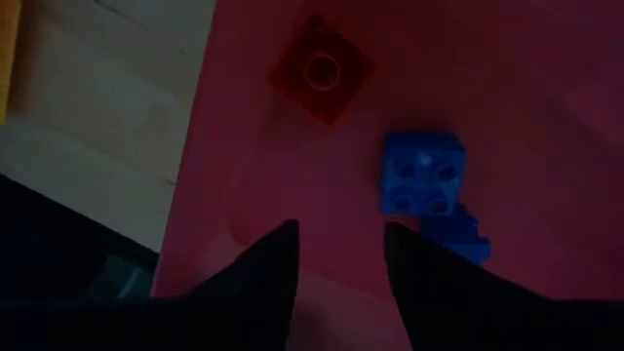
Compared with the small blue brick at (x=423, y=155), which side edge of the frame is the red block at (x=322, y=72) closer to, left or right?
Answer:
left
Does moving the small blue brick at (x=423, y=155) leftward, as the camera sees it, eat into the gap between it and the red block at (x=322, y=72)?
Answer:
yes
